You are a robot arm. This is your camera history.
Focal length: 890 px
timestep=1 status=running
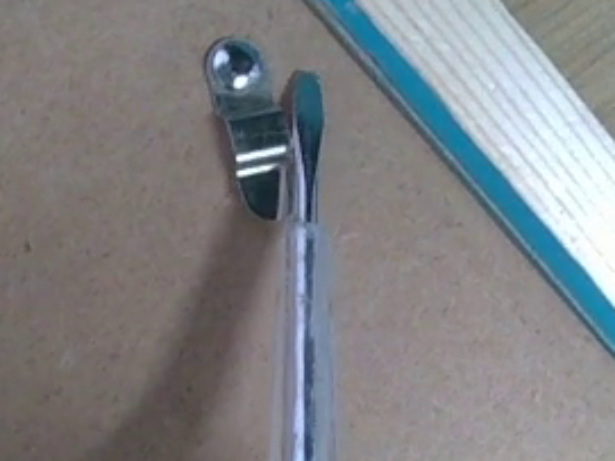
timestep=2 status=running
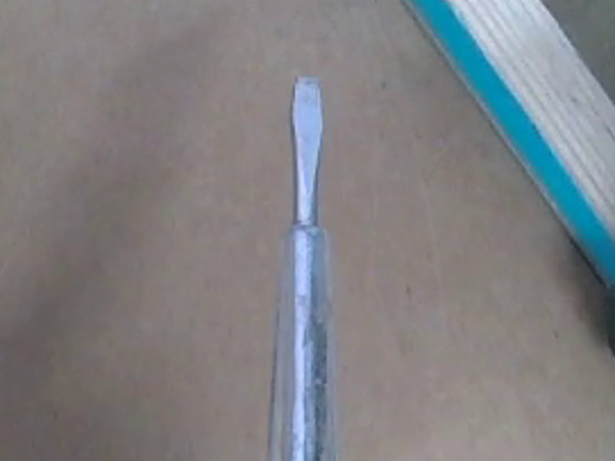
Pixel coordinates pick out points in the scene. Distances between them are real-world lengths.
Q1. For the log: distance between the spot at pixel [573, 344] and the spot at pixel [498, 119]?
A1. 4.3 cm

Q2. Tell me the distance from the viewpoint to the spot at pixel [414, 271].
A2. 15.4 cm

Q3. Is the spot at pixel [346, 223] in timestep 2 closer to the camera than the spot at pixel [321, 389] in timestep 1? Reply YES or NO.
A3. NO

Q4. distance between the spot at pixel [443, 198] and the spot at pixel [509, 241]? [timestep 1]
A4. 1.2 cm

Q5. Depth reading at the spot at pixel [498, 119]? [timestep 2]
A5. 16.4 cm

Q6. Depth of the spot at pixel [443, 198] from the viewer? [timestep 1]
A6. 13.0 cm

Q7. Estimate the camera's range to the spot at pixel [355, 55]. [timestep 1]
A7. 12.7 cm

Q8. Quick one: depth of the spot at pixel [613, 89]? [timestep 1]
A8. 13.9 cm

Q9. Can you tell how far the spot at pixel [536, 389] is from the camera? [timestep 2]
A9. 15.7 cm

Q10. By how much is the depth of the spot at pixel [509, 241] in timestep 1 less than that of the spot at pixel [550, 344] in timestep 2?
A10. 2.7 cm

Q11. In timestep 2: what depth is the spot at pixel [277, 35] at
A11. 15.6 cm

